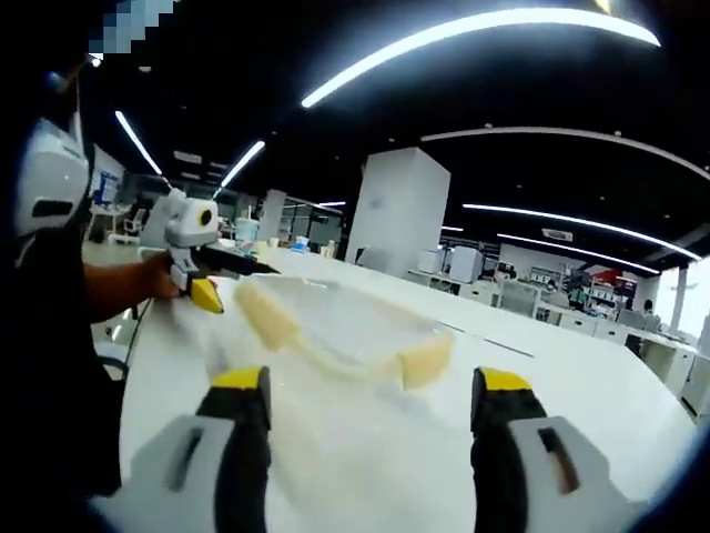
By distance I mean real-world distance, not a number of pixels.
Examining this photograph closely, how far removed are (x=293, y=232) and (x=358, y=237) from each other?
311.3 centimetres

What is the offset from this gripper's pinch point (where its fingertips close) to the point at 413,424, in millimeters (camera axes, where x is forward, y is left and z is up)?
(36, -28, -75)

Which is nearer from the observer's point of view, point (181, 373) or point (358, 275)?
point (181, 373)

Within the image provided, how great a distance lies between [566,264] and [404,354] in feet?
22.976

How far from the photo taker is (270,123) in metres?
3.227

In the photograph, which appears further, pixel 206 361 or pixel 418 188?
pixel 418 188

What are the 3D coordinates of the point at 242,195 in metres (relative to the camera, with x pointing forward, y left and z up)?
(5.979, 3.691, 2.188)

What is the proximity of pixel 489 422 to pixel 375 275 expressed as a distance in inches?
46.84

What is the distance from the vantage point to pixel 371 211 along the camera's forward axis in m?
3.572

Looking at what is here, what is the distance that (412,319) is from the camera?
0.231 meters

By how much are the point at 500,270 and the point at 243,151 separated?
24.012 ft

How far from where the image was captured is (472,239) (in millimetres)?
5865

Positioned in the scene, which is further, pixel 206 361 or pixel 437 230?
pixel 437 230

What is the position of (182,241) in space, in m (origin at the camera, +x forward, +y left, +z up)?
(0.236, 0.244, 0.037)

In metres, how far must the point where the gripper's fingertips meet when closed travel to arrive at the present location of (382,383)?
0.118

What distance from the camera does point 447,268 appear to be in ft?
9.679

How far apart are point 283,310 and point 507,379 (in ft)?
0.447

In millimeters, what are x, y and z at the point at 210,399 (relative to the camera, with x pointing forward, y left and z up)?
(62, 58, -48)

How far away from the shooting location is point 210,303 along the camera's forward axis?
0.200 metres

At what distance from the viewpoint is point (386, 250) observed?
3.280 m

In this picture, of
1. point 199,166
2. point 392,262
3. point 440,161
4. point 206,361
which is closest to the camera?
point 206,361

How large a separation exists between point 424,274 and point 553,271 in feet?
15.799

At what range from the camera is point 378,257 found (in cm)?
225.6

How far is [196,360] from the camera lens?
168 mm

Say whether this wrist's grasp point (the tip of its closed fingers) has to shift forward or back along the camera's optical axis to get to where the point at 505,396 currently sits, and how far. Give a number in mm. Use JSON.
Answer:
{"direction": "back", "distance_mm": 54}

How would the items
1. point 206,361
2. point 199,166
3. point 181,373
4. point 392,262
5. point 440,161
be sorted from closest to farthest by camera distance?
point 181,373 → point 206,361 → point 392,262 → point 440,161 → point 199,166

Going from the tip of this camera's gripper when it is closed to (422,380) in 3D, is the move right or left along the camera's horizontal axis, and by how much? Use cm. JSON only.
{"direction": "right", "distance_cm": 2.4}
